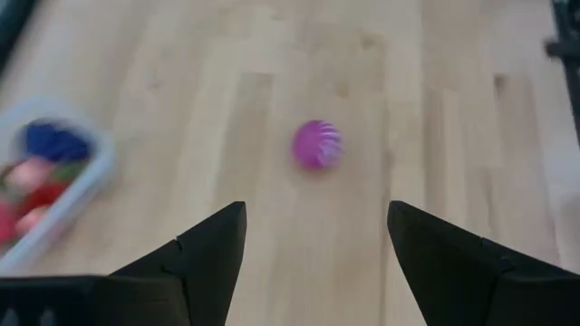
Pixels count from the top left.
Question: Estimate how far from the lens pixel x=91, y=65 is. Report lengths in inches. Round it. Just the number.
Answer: 15

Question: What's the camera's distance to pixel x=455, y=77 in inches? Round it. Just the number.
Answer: 15

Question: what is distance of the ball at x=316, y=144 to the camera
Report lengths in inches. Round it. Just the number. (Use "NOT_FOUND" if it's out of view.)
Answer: 12

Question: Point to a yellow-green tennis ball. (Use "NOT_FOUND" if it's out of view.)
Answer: NOT_FOUND

